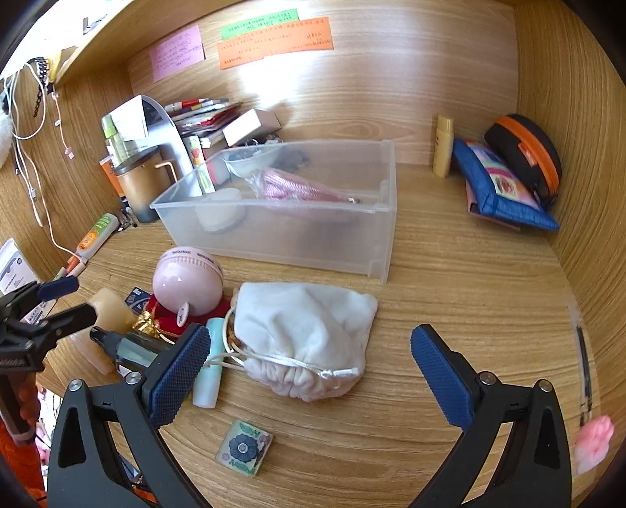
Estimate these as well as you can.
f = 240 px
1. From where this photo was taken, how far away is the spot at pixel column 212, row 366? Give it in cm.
The camera is 15.0 cm from the spot at pixel column 212, row 366.
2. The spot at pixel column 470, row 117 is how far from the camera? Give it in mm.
The spot at pixel column 470, row 117 sits about 283 mm away.
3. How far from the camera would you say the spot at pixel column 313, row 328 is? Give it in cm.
Roughly 12.6 cm.
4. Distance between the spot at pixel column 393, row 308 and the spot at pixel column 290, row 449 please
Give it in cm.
Somewhere around 13.3 cm.
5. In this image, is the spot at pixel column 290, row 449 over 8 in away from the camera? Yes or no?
No
